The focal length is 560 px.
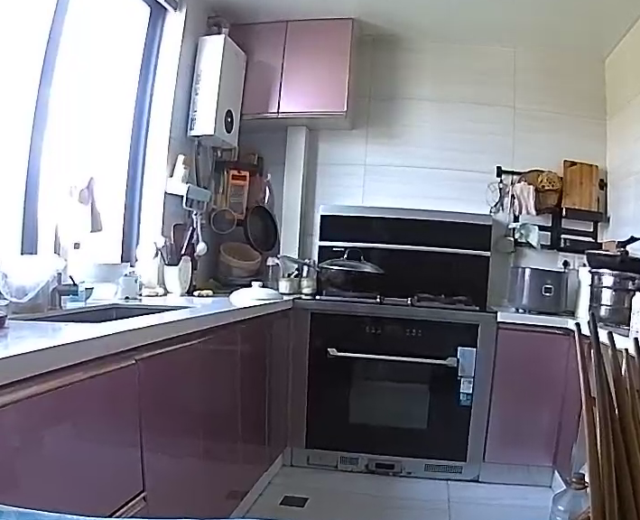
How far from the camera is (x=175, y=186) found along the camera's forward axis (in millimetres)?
2445

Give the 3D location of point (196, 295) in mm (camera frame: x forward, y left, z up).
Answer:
(2477, 558, -147)

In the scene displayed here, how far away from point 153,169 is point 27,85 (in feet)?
2.86

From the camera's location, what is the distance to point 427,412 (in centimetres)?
239.0

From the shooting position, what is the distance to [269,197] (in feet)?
10.17

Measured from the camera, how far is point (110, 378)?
3.423ft

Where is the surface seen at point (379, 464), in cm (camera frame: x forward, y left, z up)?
(242.5, -26.9, -93.5)

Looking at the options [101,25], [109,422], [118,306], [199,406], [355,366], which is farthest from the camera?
[355,366]

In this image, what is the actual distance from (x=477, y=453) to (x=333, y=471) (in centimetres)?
68.1

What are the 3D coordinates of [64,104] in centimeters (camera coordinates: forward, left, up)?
(189.0, 95.6, 62.5)

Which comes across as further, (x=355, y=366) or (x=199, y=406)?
(x=355, y=366)

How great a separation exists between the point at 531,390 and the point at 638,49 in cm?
175.7

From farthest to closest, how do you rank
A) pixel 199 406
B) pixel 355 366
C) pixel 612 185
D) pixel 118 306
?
pixel 612 185
pixel 355 366
pixel 118 306
pixel 199 406

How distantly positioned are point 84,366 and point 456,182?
7.810 feet

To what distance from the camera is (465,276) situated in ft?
9.04

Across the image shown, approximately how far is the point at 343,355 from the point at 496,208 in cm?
117.0

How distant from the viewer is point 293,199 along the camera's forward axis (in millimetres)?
3036

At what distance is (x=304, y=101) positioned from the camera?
9.314ft

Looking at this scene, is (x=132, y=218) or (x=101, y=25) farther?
(x=132, y=218)

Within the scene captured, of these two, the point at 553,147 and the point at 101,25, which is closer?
the point at 101,25

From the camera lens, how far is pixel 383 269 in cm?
280.8

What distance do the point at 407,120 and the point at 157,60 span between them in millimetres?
1365

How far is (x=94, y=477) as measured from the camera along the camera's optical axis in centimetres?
95.1
